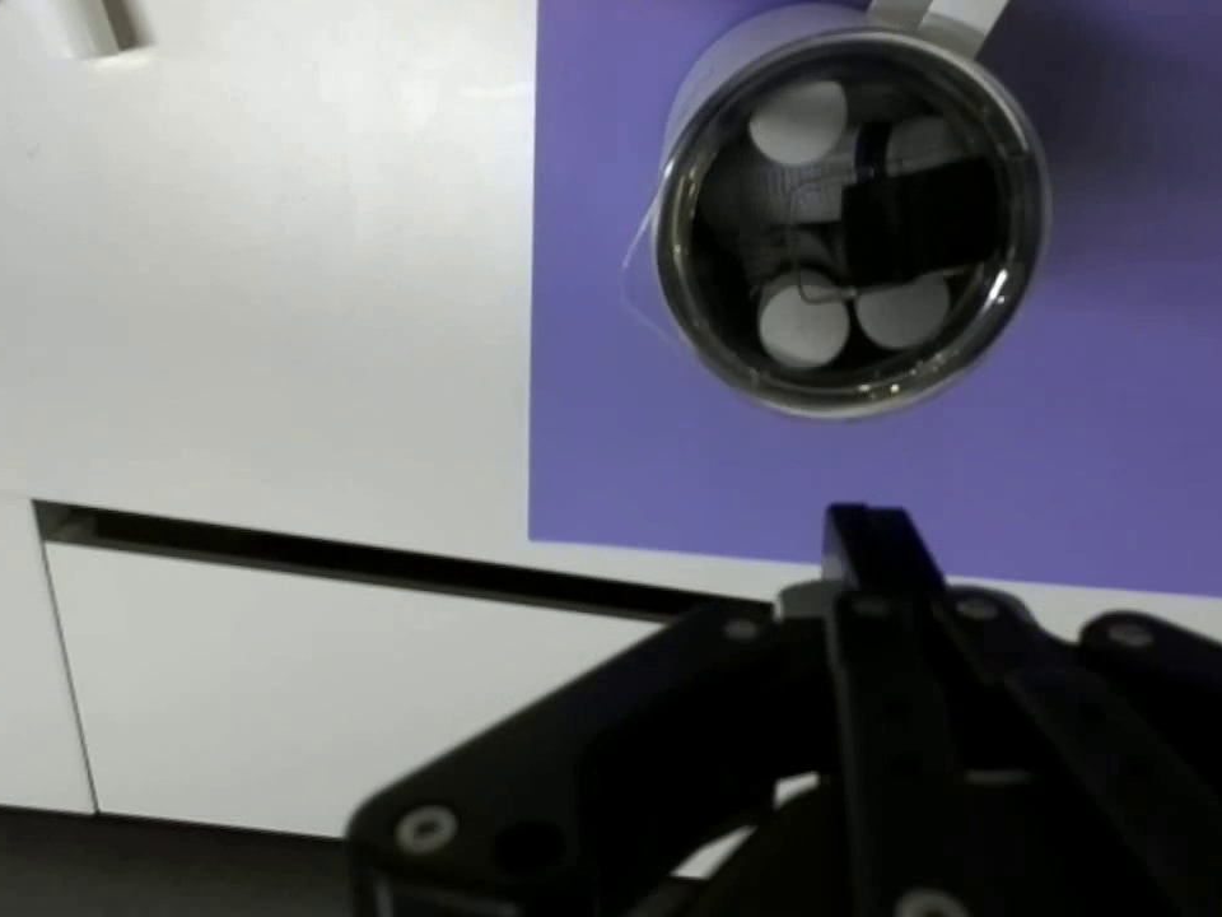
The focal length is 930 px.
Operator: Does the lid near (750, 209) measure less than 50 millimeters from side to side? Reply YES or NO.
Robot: NO
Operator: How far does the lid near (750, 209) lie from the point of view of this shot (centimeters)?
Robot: roughly 21.0 centimeters
